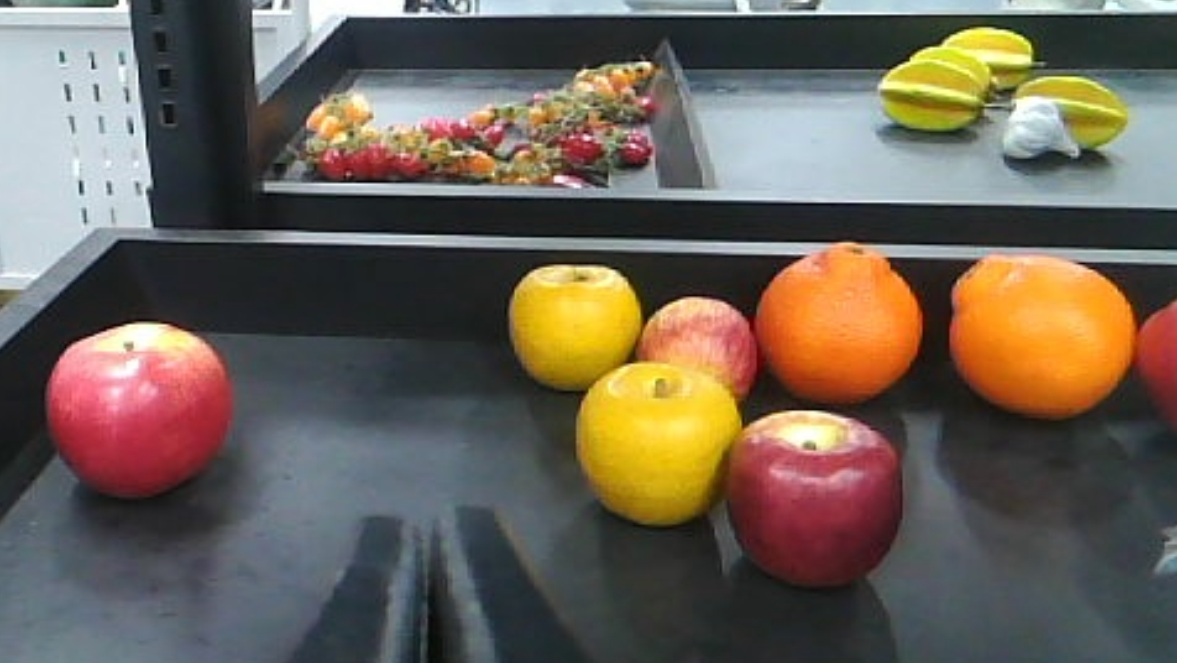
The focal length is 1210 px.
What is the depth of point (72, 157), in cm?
166.8
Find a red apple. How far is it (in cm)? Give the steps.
Position in the image: (698, 330)
Endpoints: (652, 318), (758, 361)
Apparent size = √((758 − 652)² + (361 − 318)²) = 114 px
Real size ≈ 6.6 cm
Depth = focal length × real size / apparent size = 1210 × 6.6 / 114 = 70.1 cm
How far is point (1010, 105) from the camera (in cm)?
131.3
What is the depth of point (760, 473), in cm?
56.5
